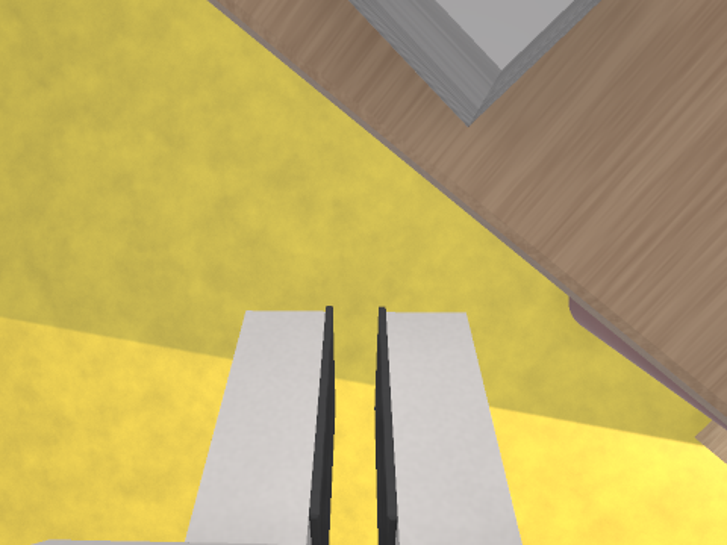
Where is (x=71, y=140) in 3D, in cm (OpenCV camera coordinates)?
(-46.4, -21.1, 82.2)

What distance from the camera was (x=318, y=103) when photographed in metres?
0.776

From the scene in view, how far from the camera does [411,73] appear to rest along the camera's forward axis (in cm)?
11.1

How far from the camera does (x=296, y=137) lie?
0.785 metres

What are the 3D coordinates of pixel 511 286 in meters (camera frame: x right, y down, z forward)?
(0.216, 0.021, 0.778)

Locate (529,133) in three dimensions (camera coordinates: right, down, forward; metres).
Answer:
(0.034, -0.029, 0.110)

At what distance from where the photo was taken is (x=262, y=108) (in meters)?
0.785

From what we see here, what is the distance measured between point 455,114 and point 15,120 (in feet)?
3.100

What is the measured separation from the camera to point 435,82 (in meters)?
0.103

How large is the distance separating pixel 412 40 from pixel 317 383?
2.44 inches

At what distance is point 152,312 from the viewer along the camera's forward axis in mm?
842

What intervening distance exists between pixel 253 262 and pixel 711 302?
29.35 inches

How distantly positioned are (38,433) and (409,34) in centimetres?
103.3

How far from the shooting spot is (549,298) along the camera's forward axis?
0.775 meters

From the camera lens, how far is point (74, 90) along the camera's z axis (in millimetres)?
812

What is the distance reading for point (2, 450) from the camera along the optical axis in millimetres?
903
